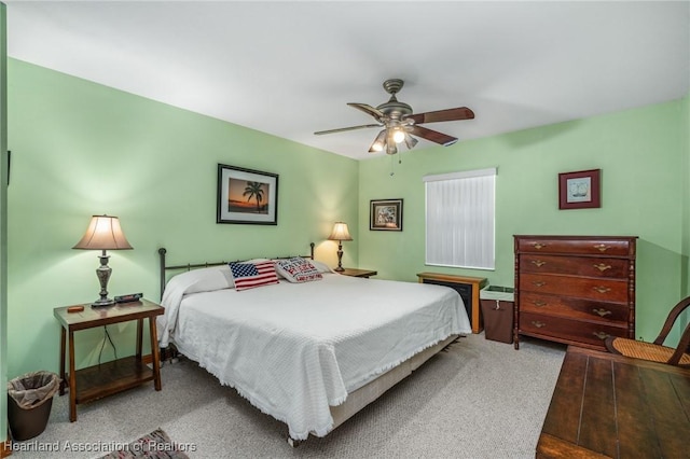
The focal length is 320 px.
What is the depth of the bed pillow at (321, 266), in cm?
425.8
